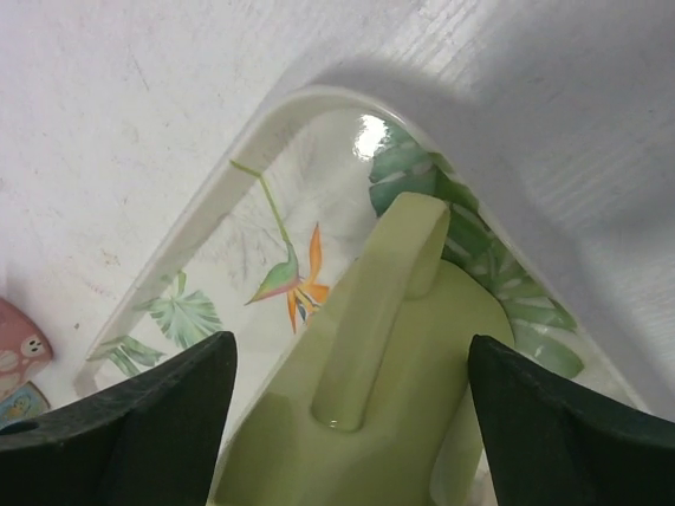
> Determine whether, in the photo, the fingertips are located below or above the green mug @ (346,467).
above
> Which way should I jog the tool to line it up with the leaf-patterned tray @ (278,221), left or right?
left
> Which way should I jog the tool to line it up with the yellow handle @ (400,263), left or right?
right
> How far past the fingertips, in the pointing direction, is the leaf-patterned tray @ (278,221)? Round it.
about 7 centimeters
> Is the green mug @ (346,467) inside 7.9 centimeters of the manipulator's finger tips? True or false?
true
